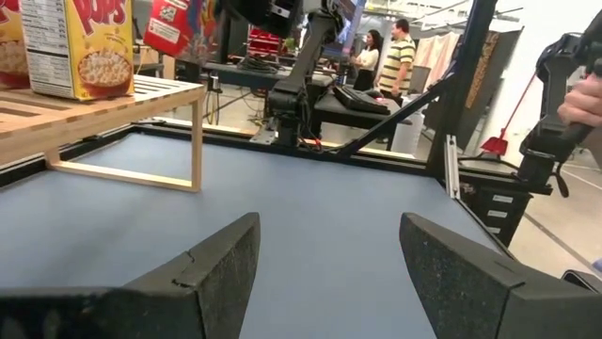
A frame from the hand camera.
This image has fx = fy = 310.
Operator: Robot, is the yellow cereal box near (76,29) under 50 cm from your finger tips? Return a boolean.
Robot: true
